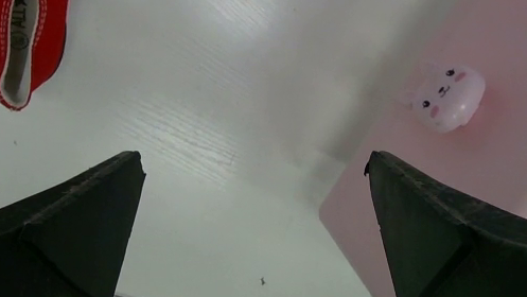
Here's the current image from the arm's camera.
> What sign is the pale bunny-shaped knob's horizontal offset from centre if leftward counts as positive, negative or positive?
Negative.
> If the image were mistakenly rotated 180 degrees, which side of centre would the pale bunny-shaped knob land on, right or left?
Left.
